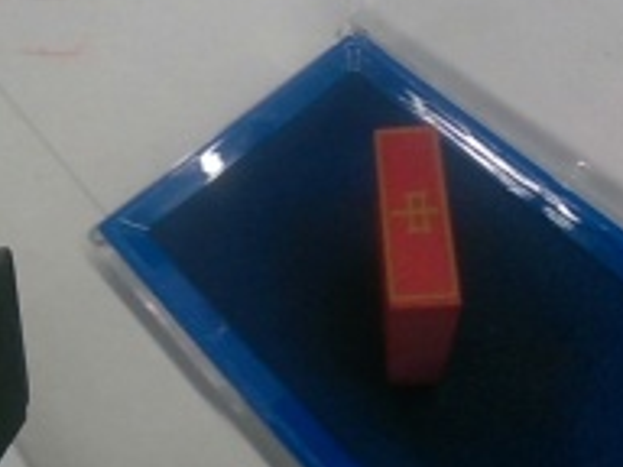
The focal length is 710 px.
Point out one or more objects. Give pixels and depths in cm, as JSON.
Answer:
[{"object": "blue tray", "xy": [257, 150], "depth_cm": 16.7}, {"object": "red block", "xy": [413, 248], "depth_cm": 10.6}]

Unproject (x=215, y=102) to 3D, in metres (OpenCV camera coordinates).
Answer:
(-0.027, -0.037, 0.196)

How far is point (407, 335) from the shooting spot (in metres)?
0.113

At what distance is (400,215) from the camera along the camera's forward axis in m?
0.108

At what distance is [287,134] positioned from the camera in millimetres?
169

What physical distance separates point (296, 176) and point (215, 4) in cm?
8.0

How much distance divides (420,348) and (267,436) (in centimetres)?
4.9

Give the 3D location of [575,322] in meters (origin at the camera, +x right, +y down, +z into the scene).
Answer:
(0.053, 0.018, 0.142)

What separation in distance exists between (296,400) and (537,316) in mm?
51

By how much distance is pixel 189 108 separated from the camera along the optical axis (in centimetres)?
19.6

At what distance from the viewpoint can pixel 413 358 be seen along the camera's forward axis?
0.123 meters

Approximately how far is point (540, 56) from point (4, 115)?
152mm

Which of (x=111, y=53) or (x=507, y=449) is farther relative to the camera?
(x=111, y=53)

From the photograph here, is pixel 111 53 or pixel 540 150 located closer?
pixel 540 150

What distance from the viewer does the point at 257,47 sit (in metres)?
0.205

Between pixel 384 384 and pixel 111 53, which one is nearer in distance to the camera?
pixel 384 384

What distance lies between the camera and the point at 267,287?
151 millimetres

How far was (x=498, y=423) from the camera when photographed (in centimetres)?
13.4
